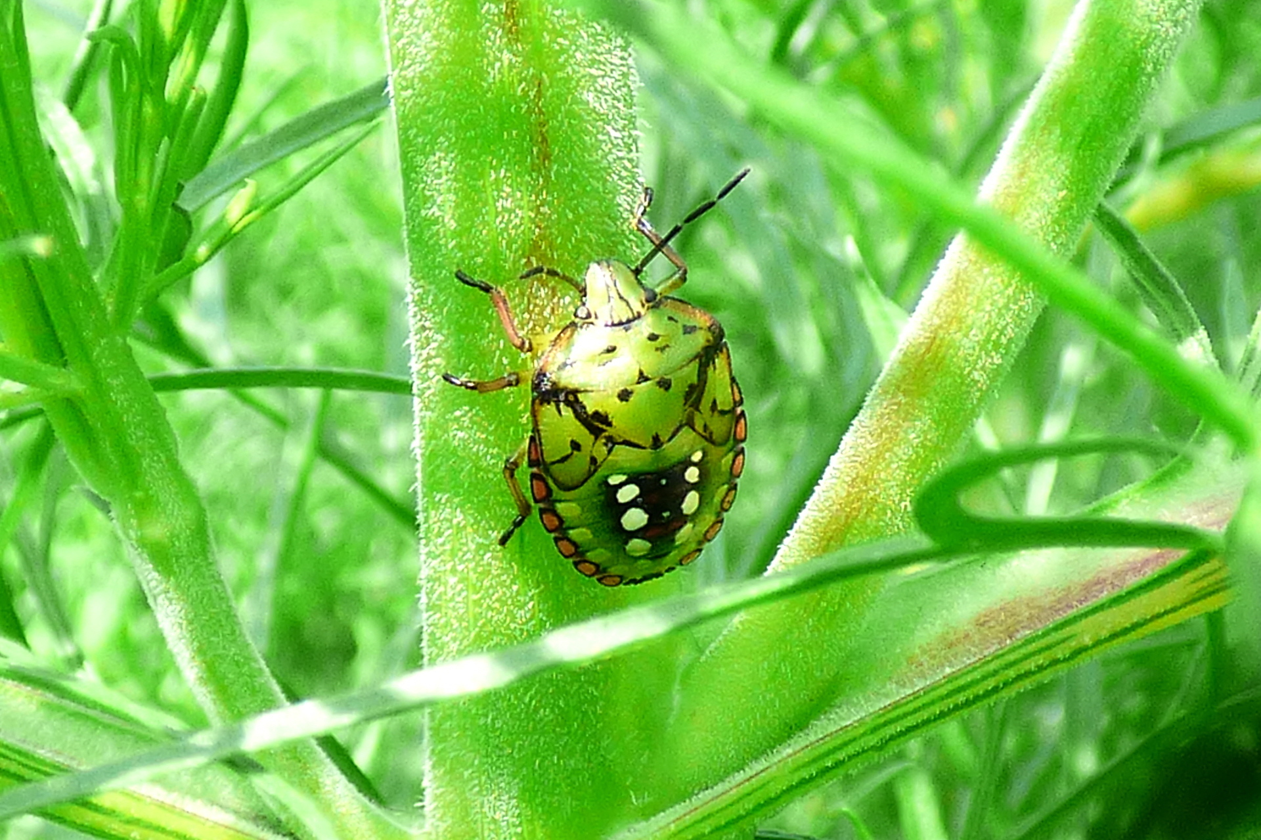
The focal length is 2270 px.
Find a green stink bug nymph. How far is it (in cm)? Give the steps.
Position in the image: (628, 419)
Edges: (624, 582), (643, 192)
Span in the image = sqrt((643 - 624)^2 + (582 - 192)^2) = 390 px
Real span: about 1.1 cm
Depth = focal length * real span / span in the image = 2270 * 1.1 / 390 = 6.4 cm
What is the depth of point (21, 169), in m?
0.047
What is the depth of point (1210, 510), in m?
0.048
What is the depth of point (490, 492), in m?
0.050
